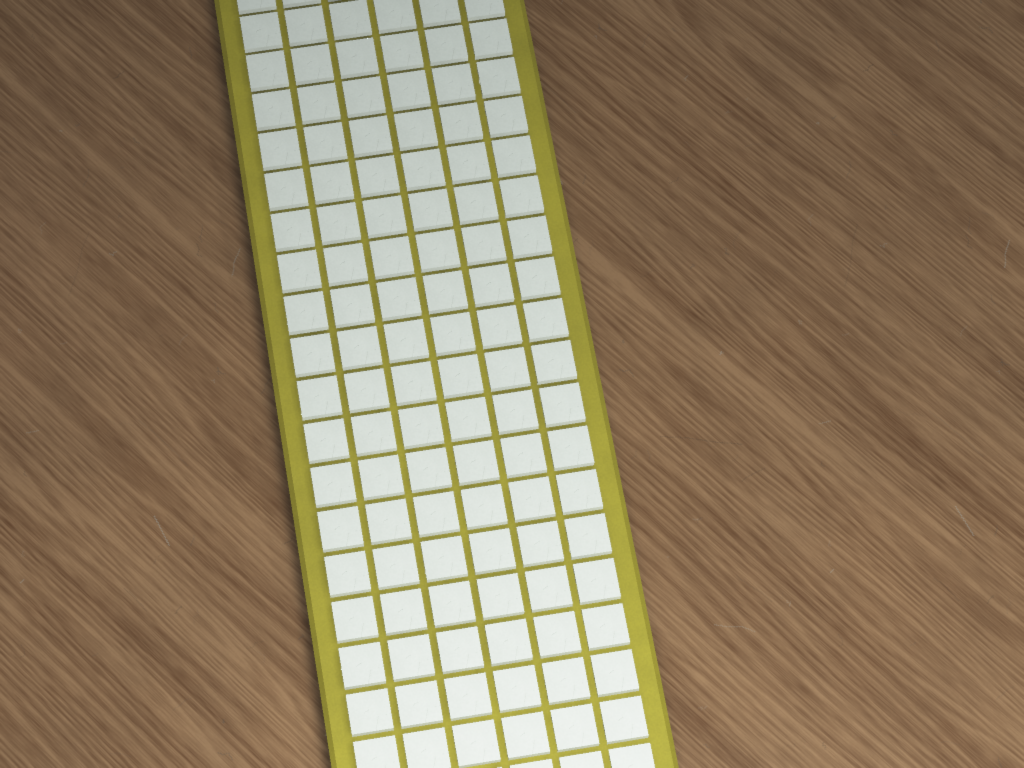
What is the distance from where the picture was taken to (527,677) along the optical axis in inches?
45.33

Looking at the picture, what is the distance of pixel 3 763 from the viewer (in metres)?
1.153

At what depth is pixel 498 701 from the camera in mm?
1147

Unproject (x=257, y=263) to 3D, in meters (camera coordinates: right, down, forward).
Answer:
(-0.104, -0.049, 1.227)

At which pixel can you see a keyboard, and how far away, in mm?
(438, 391), 1203 mm

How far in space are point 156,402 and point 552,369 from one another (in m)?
0.161

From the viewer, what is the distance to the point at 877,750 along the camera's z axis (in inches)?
45.62

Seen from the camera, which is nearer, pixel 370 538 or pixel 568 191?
pixel 370 538

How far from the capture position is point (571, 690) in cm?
114.9

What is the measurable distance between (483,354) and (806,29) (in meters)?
0.212

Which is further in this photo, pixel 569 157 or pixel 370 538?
pixel 569 157

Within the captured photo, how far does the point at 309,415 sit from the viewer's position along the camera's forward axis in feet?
3.921

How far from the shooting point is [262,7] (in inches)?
50.07

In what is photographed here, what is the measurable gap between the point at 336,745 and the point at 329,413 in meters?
0.136

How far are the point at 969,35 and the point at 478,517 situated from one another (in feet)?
1.022

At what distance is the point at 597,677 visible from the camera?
1152 millimetres

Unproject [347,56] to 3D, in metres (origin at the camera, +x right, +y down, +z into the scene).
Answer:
(-0.069, -0.138, 1.263)
